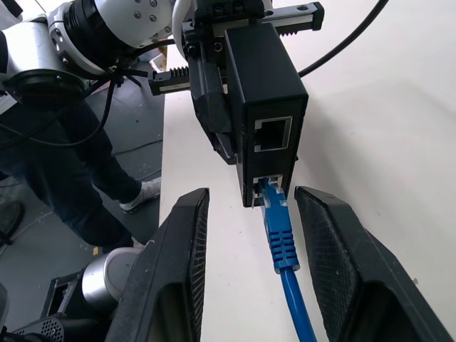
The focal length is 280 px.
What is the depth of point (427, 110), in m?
0.239
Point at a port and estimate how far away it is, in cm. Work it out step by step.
Pixel: (271, 131)
Opposite edges: (254, 136), (289, 132)
Span in the image = √((289 − 254)² + (136 − 132)²) = 35 px
Real span ≈ 1.3 cm
Depth = focal length × real span ÷ span in the image = 280 × 1.3 ÷ 35 = 10.4 cm
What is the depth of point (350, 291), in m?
0.061
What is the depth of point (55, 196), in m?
0.808
